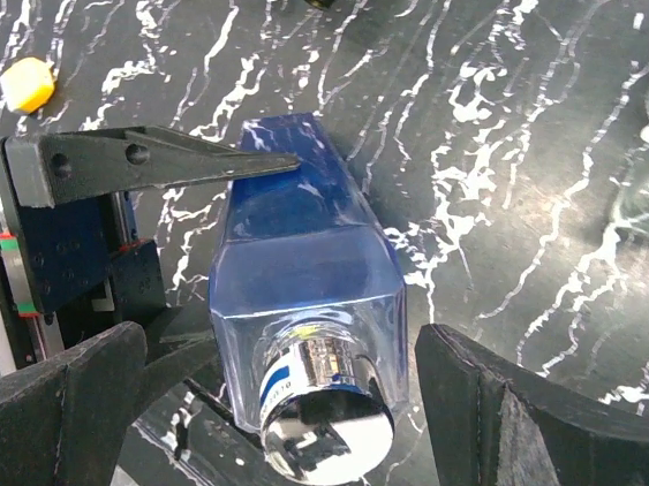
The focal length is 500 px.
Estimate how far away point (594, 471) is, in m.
0.062
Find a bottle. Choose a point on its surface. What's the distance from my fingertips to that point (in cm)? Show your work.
Where the fingertips would meet: pixel (281, 333), depth ≈ 14.9 cm
Bottle: pixel (304, 278), depth ≈ 16.1 cm
Ahead = object depth - fingertip depth = 16.1 - 14.9 = 1.2 cm
Right of the fingertips ≈ 0.7 cm
Down from the fingertips ≈ -1.6 cm
Straight-line distance = √(ahead² + right² + down²) = √(1.2² + 0.7² + (-1.6)²) = 2.1 cm
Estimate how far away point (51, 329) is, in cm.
18.8
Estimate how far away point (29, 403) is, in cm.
8.6
